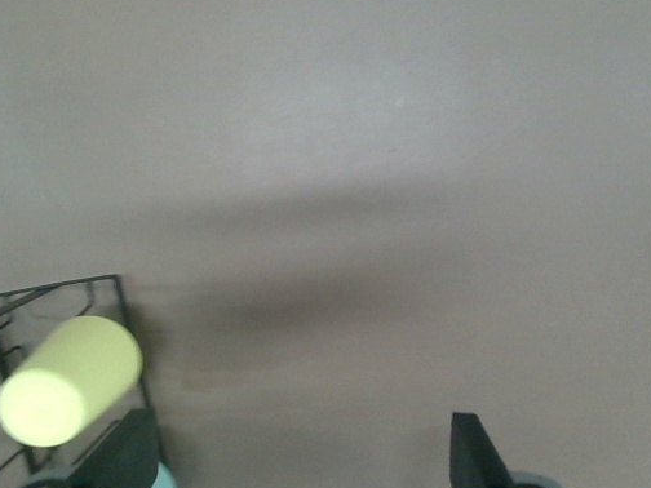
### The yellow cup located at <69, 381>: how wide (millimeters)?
67 millimetres

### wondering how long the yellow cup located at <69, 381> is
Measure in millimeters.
110 millimetres

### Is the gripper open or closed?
The gripper is open, with its two fingers spread apart.

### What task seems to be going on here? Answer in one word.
Racking

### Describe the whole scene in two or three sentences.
The view shows a plain grey surface with soft, blurry shadows across it. At the lower left, a pale yellow cup-like object rests in or over a dark wire rack, with a bit of light blue just below it. Two dark gripper fingers poke in from the bottom edge.

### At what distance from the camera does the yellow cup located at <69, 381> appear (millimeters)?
332 millimetres

